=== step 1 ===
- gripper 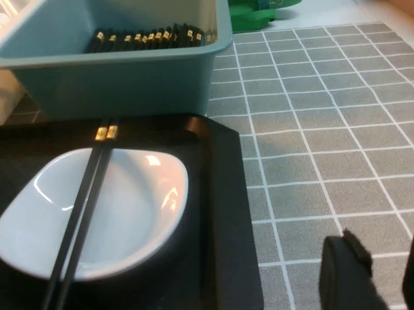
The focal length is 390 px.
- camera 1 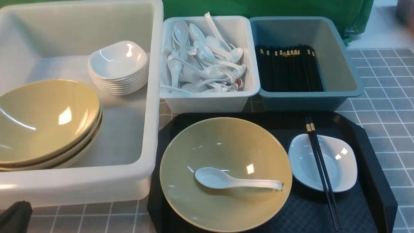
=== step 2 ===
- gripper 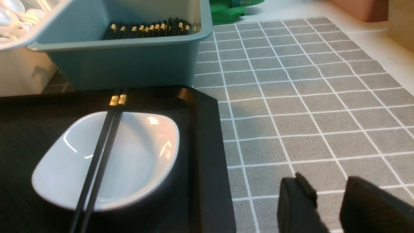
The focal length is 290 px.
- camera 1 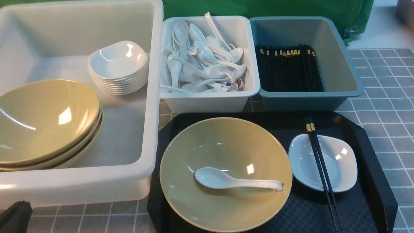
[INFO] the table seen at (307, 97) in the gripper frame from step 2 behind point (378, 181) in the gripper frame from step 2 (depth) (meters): 0.11
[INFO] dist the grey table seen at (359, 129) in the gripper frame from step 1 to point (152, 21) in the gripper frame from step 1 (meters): 0.37
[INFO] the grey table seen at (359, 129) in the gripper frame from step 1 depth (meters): 0.39
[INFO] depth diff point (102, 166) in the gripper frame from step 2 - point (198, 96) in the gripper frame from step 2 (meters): -0.09
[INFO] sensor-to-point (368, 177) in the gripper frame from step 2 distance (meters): 0.29
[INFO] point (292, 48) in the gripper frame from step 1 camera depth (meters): 0.55
